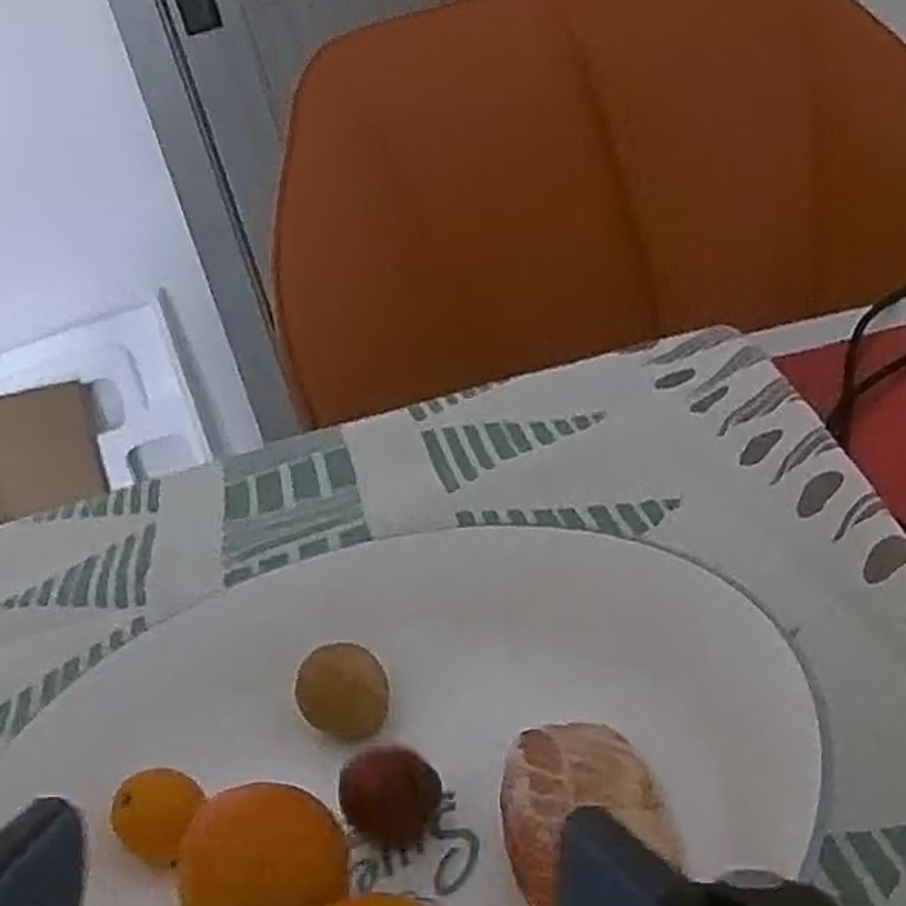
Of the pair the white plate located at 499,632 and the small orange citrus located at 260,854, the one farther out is the white plate.
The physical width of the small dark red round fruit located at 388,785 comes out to 25mm.
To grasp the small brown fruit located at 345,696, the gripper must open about 26mm.
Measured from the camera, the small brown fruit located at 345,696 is 309mm away.
